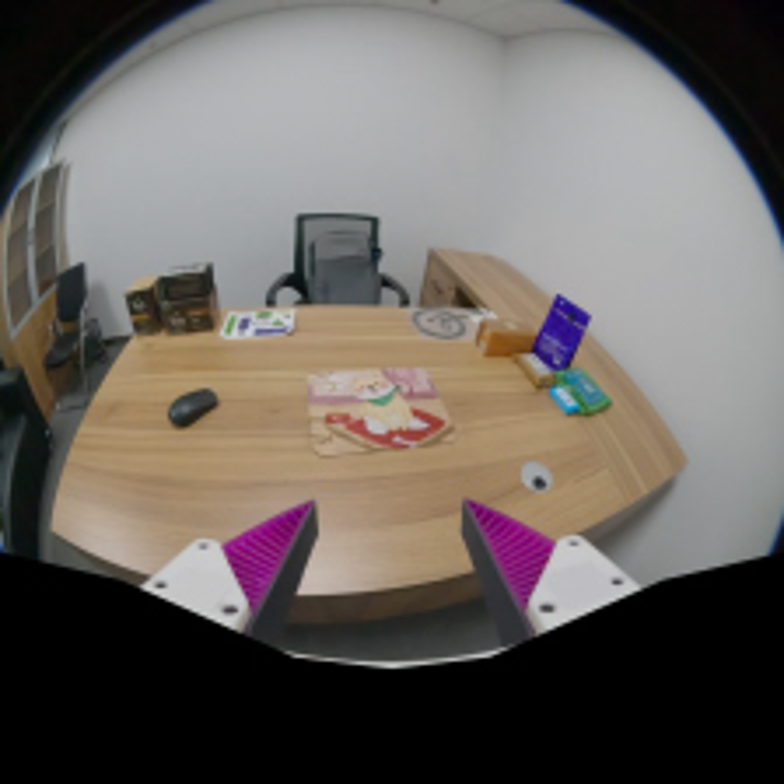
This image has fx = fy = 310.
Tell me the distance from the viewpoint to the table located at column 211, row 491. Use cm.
It's about 38.5 cm away.

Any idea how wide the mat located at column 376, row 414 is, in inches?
I'd say 10.0 in.

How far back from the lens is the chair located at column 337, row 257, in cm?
Roughly 129.3 cm.

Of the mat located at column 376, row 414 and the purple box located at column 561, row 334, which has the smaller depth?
It's the mat.

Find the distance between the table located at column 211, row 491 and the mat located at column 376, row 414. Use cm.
roughly 31.8 cm

